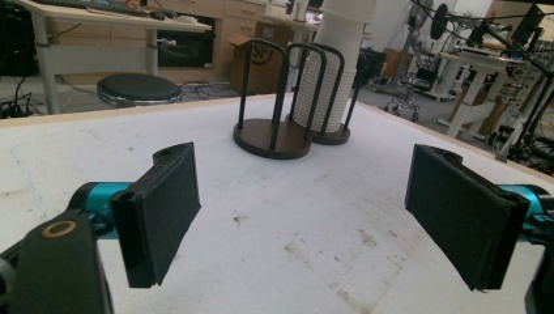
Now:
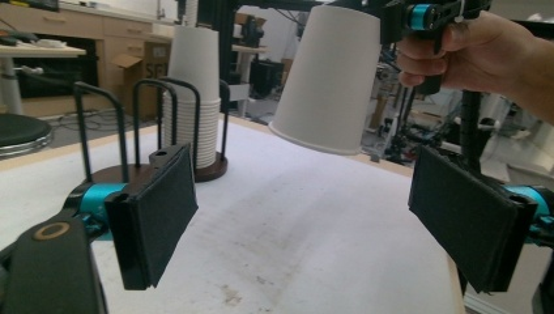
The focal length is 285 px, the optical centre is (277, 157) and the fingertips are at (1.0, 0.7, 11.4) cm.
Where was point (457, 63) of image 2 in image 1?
out of view
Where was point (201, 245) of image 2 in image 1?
[335, 194]
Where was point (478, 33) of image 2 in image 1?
out of view
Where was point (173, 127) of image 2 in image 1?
[316, 89]
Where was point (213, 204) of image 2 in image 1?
[341, 165]
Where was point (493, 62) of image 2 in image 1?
out of view
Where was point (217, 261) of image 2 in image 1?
[351, 209]
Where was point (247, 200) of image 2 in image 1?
[371, 168]
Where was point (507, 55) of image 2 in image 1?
out of view
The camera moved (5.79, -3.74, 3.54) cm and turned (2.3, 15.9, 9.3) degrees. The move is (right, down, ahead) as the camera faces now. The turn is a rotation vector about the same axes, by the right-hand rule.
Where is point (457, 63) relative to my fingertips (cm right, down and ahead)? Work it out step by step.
Match in image 1: out of view, so can't triangulate
Depth by eye ≈ 26.7 cm
Right of the camera ≈ 17.1 cm
Down from the camera ≈ -8.9 cm
From the fingertips = (right, down, depth) - fingertips = (17.1, -8.9, 26.7) - (1.0, 0.7, 11.4) = (16.1, -9.6, 15.3) cm
Between the fingers? no
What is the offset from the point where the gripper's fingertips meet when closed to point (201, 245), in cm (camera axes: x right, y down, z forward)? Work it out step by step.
Match in image 1: (335, 194)
Lens distortion: small
Corrected for the turn = (335, 194) rotated by (-2.3, -15.9, -9.3) degrees = (262, 201)
Parallax in x = 262 - 201 = 61 px
Pixels from centre = 262 - 277 = -15 px
Depth = (focal length × move right - pixels from centre × move ahead) / parallax = (285 × 5.79 - (-15) × 3.54) / 61 = (1650.15 - (-53.1)) / 61 = 1703.25 / 61 = 27.9 cm
Right of the camera = (x - centre x) × depth / focal length = (201 - 277) × 27.9 / 285 = -7.4 cm
Down from the camera = (y - centre y) × depth / focal length = (245 - 157) × 27.9 / 285 = 8.6 cm
From the fingertips = (right, down, depth) - fingertips = (-7.4, 8.6, 27.9) - (1.0, 0.7, 11.4) = (-8.4, 7.9, 16.5) cm
Between the fingers? no
